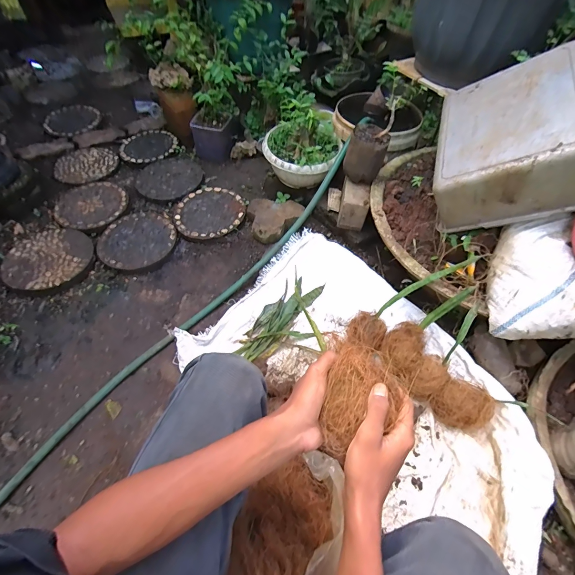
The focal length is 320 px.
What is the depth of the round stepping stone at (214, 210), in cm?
115.4
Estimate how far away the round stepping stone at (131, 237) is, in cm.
106.9
